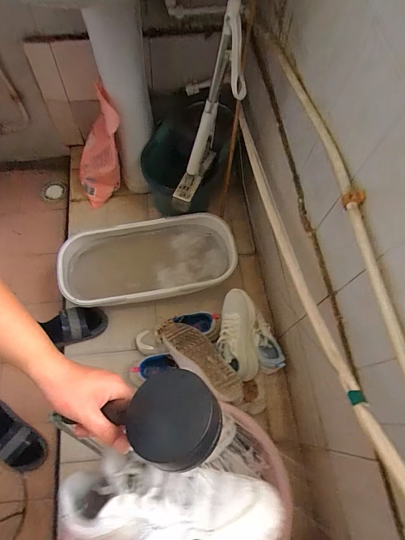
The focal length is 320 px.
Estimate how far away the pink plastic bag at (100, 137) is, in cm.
107.9
